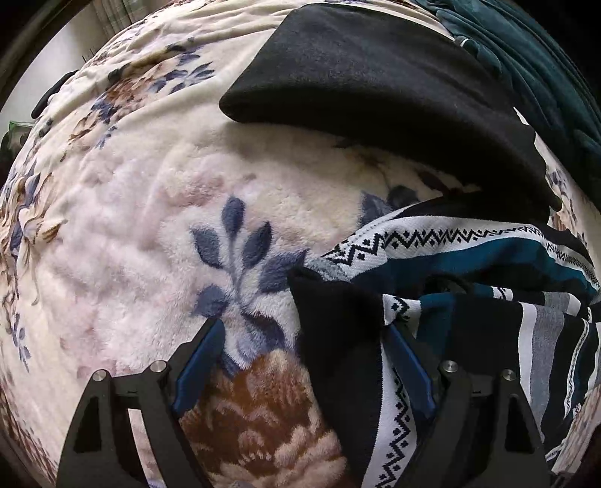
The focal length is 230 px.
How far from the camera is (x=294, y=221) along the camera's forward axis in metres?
0.13

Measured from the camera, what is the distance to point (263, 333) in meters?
0.11

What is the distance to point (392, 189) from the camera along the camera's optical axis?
139mm

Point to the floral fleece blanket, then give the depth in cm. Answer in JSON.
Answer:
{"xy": [150, 225], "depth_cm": 11.7}

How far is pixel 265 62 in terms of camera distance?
0.396 feet

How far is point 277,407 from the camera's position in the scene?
99 millimetres

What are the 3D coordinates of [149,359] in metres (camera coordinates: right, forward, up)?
(-0.087, 0.095, -0.059)

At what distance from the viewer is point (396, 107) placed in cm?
10.5

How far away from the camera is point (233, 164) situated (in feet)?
0.44

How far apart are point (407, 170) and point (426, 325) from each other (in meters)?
0.10

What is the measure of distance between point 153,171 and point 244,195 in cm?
7.3

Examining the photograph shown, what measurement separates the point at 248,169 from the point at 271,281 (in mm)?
71

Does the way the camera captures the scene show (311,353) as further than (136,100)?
No

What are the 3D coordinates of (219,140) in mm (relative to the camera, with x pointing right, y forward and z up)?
(-61, 138, 78)

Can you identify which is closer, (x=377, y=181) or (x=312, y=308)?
(x=312, y=308)

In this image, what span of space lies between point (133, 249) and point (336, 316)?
0.406 feet

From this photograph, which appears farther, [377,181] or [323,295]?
[377,181]

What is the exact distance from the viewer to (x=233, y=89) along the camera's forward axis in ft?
0.39
